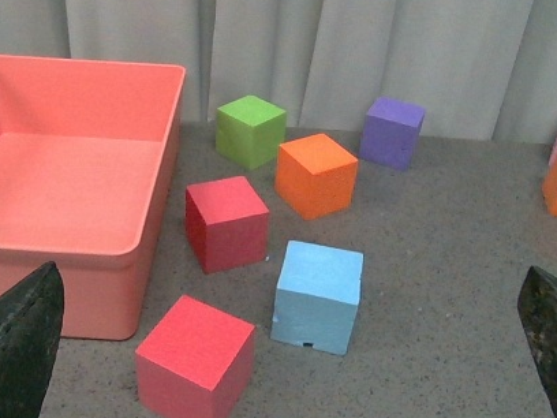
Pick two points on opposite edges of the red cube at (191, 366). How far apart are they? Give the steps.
Actual size ≈ 8.1 cm
Endpoints: (164, 417), (221, 311)
Apparent size = √((221 - 164)² + (417 - 311)²) = 120 px
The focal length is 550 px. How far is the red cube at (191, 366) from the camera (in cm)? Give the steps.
Distance = focal length · actual size / apparent size = 550 · 8.1 / 120 = 37.1 cm
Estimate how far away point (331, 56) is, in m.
0.693
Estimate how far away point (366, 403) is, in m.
0.398
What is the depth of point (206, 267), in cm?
49.5
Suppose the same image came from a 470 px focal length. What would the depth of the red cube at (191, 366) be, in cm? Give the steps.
Distance = focal length · actual size / apparent size = 470 · 8.1 / 120 = 31.7 cm
